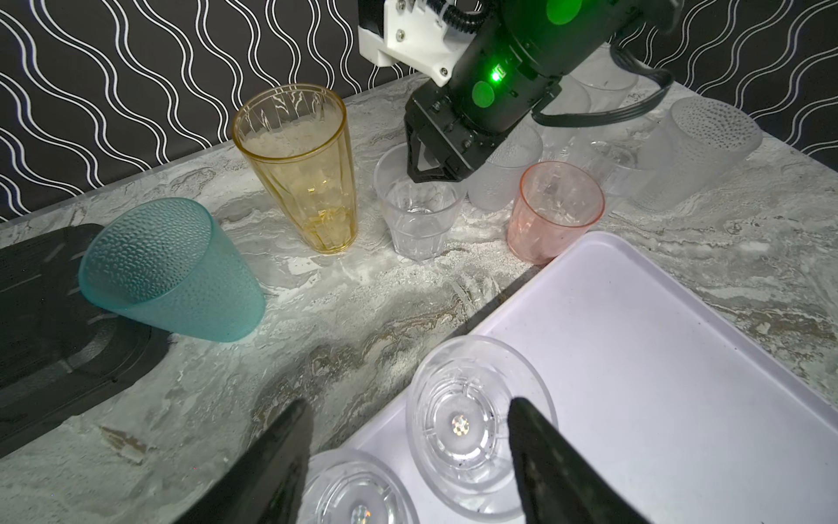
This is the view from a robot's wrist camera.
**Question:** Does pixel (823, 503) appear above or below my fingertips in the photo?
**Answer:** Pixel (823, 503) appears below the fingertips in the photo.

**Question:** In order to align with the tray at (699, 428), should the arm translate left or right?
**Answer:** From what I can see, right.

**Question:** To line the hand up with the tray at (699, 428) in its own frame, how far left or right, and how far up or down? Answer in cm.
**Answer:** The in-plane displacement from the gripper axis to the tray at (699, 428) amounts to 23.1 cm to the right and 14.1 cm down.

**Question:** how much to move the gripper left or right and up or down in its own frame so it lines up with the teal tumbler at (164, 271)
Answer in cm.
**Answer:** Move the gripper 19.4 cm to the left and 3.1 cm down.

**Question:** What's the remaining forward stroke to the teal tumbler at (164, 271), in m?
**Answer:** The teal tumbler at (164, 271) is 0.134 m ahead.

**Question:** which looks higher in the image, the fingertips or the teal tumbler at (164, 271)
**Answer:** In the image, the teal tumbler at (164, 271) appears higher than the fingertips.

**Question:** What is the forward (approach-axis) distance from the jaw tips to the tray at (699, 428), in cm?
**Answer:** 8.6 cm forward.

